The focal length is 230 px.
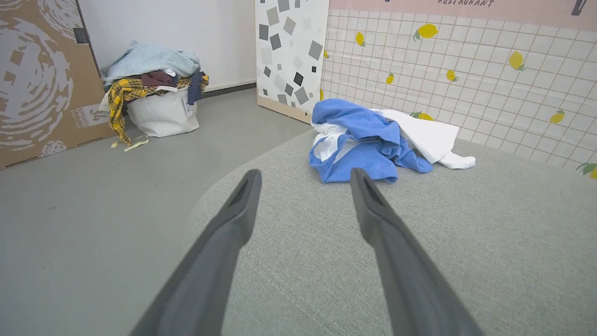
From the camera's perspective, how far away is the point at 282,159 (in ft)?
1.334

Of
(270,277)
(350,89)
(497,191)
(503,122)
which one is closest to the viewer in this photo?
(270,277)

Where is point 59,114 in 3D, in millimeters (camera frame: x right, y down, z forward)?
(-1074, -207, 993)

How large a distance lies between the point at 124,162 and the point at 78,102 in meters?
0.361

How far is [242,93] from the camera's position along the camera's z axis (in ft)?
6.381

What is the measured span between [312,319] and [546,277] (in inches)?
9.44

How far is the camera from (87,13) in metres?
1.081

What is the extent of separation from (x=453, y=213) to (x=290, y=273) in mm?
218

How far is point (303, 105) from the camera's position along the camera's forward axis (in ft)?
4.582

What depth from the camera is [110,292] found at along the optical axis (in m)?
0.546

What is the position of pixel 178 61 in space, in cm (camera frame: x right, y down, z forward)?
(-58.2, -49.1, 112.3)

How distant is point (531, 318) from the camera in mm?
186

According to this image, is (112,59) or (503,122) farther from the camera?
(112,59)

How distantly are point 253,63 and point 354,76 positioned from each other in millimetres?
1099

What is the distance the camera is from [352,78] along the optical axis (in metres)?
1.135

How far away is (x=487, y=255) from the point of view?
238mm

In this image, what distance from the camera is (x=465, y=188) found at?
13.01 inches

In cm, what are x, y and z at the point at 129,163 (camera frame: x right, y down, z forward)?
(-75.7, 1.5, 102.4)

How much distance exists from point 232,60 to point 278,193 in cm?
174.1

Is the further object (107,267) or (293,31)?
(293,31)

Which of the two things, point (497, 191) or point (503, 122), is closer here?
point (497, 191)

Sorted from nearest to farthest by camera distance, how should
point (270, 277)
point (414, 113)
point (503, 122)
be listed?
point (270, 277) → point (503, 122) → point (414, 113)

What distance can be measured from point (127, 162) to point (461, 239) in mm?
1236
